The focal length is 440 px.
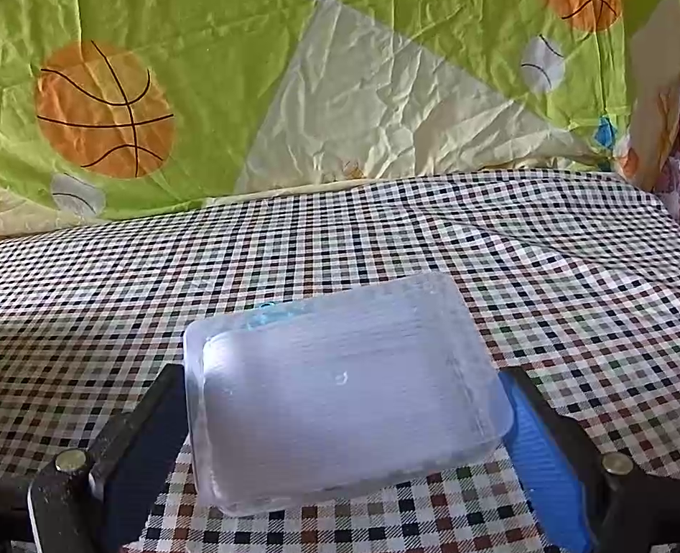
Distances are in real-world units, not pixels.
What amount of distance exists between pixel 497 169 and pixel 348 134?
17.3 centimetres

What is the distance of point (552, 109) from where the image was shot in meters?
0.451

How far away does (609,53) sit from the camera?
16.16 inches

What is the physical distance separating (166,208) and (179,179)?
41 mm

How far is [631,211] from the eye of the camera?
0.402 m

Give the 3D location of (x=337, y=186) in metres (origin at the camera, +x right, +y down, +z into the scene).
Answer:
(-0.002, -0.100, 0.485)

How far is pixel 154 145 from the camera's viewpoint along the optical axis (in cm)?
41.9

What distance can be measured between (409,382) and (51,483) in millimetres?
84

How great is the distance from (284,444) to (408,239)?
29.8 cm

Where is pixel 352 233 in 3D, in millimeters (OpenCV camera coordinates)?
(12, -39, 395)

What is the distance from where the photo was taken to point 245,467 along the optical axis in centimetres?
9.7

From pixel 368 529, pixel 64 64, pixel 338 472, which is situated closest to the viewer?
pixel 338 472

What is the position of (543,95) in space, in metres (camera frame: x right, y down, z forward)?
(0.239, -0.208, 0.445)

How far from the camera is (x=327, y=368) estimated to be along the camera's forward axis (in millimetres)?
111

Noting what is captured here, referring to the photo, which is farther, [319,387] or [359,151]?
[359,151]

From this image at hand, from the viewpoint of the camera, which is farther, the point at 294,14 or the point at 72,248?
the point at 72,248

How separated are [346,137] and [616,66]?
34.9 centimetres

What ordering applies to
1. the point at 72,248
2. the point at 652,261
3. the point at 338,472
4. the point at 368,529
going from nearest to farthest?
the point at 338,472 < the point at 368,529 < the point at 652,261 < the point at 72,248

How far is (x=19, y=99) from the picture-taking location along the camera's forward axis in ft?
1.154

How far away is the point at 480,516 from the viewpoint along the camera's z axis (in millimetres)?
159

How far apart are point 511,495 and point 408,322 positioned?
11.2cm

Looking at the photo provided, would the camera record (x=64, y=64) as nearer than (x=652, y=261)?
No

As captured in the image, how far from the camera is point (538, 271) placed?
320mm
